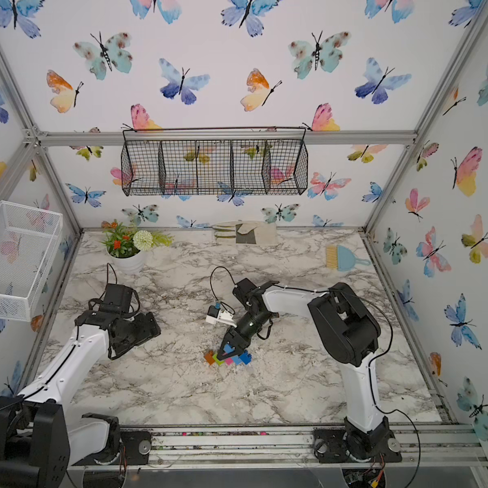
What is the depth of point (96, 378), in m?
0.864
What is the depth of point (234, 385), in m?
0.853
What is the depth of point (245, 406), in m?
0.820
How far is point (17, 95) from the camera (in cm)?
84.6
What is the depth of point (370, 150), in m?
1.008
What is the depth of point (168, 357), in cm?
90.5
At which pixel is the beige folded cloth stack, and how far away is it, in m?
(262, 233), 1.226 m
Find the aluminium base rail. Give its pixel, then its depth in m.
(238, 449), 0.764 m
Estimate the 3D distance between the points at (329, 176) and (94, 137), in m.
0.804
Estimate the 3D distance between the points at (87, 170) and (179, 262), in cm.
45.4
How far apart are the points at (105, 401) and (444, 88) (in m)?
1.251
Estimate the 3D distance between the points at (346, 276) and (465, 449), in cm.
54.6
